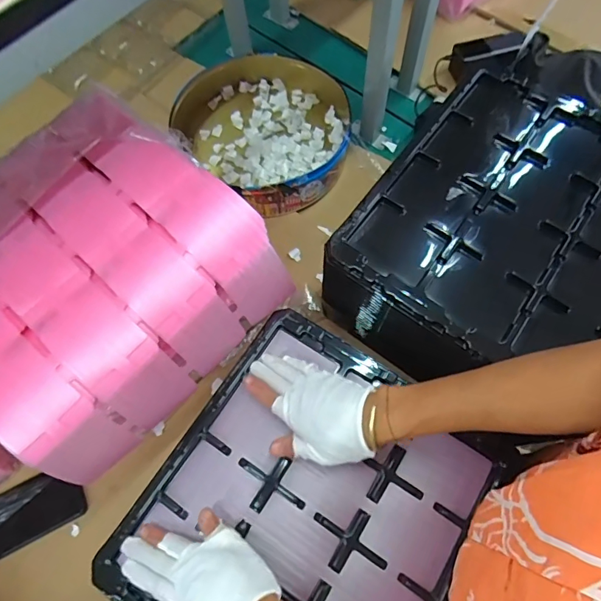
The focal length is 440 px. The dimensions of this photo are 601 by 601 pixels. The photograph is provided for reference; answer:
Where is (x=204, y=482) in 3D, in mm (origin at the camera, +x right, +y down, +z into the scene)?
(-112, 210, 514)

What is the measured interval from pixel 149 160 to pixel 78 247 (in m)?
0.123

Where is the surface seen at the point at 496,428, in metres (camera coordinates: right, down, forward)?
(0.176, 0.115, 0.398)

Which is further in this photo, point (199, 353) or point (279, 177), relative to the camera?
point (279, 177)

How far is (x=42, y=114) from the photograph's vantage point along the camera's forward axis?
0.867m

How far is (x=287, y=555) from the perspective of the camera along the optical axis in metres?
0.481

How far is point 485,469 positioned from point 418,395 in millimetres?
159

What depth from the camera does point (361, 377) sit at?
0.553m

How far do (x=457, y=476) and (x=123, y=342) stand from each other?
39.3cm

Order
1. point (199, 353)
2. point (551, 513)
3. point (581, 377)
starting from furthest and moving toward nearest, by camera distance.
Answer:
point (199, 353), point (581, 377), point (551, 513)

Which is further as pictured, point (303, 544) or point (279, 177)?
point (279, 177)

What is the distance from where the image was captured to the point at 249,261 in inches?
19.11

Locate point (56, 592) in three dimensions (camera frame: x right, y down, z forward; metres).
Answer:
(-0.311, 0.373, 0.567)

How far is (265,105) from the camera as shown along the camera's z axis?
2.686 feet

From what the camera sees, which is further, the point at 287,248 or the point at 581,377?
the point at 287,248

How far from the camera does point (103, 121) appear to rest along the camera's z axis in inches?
20.43

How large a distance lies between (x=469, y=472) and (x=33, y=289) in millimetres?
510

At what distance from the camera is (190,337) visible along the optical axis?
1.554ft

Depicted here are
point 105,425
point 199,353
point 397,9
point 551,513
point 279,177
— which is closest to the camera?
point 551,513

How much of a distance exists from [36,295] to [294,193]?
16.11 inches

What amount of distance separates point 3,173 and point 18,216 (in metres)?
0.061

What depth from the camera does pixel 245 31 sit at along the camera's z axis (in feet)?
2.775

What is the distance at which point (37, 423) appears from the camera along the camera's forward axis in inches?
16.18
